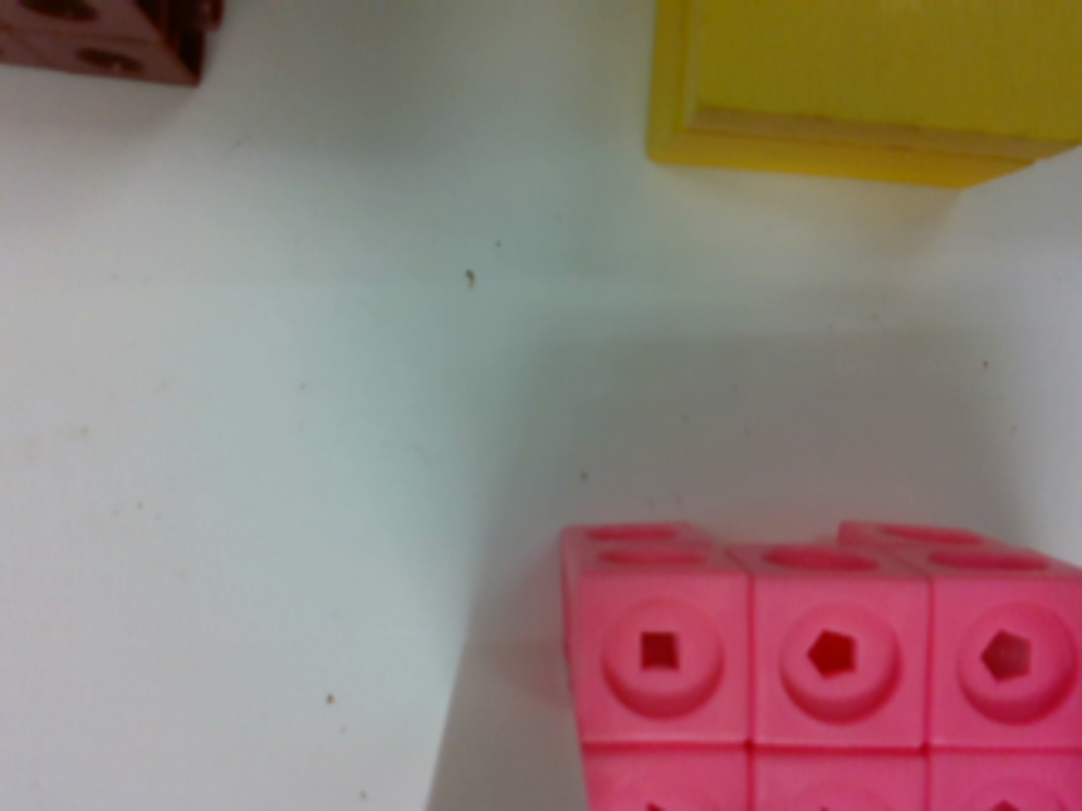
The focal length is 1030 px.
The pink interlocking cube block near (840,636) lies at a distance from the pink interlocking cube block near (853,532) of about 34 mm.
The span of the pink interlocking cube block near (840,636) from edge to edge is 20 mm.
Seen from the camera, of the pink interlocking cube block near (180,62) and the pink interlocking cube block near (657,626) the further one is the pink interlocking cube block near (180,62).
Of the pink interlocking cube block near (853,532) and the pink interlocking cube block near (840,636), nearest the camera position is the pink interlocking cube block near (840,636).
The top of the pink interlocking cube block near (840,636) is 41 mm above the work surface.
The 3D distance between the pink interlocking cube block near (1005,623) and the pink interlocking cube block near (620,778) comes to 46 mm.
